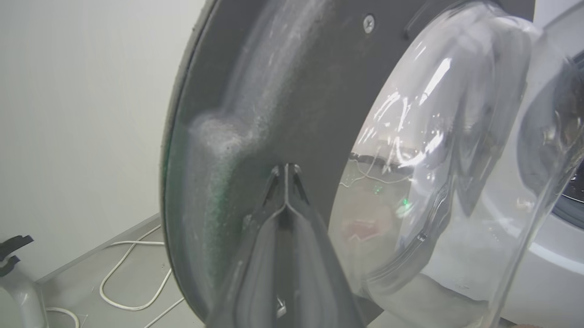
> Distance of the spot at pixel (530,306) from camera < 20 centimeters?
no
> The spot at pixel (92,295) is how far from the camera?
about 68.2 centimeters
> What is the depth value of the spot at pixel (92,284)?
about 71.8 centimeters
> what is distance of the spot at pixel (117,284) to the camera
about 72.6 centimeters
